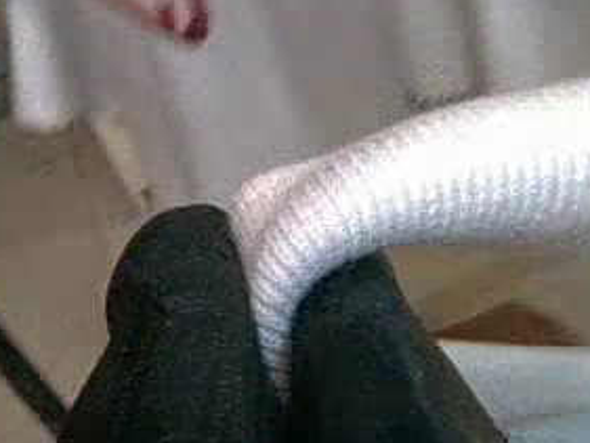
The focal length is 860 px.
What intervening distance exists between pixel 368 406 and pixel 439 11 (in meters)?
0.39

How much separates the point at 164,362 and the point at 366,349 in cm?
1.6

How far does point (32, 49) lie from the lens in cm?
52.2

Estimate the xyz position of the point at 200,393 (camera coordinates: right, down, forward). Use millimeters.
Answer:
(-7, 13, 63)

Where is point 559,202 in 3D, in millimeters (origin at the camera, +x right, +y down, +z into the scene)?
(22, -2, 76)

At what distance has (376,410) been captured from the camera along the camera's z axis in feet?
0.21

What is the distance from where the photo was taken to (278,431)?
0.236 feet

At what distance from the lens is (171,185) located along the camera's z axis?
0.59 meters

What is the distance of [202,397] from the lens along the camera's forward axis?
63mm

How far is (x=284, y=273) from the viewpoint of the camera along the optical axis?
0.240ft

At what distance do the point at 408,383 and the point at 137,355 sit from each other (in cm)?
2.1

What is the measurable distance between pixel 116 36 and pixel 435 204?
46.1 centimetres

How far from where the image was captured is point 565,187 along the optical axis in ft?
0.25

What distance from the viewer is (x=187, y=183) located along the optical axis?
57.8cm

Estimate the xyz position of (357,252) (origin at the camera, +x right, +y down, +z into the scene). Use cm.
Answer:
(0.5, 0.3, 7.4)

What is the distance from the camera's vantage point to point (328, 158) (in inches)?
3.07
